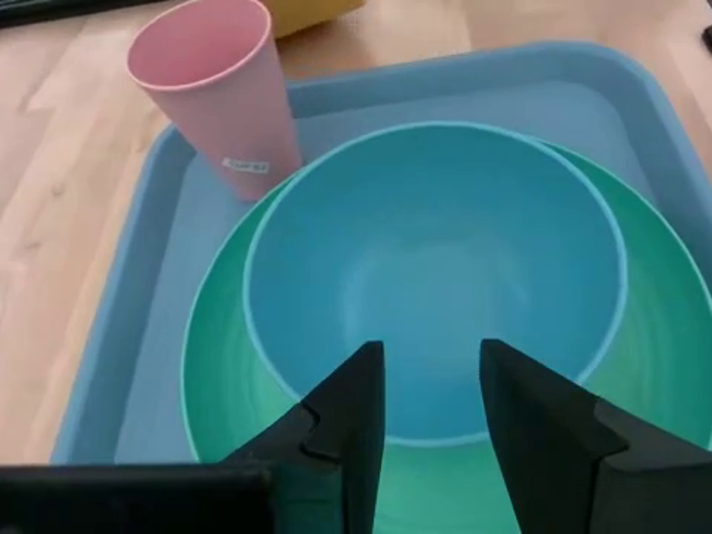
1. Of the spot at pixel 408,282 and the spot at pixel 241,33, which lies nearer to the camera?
The closer one is the spot at pixel 408,282.
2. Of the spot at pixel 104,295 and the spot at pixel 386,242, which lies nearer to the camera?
The closer one is the spot at pixel 386,242.
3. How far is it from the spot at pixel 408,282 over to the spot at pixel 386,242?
Looks like 0.9 inches.
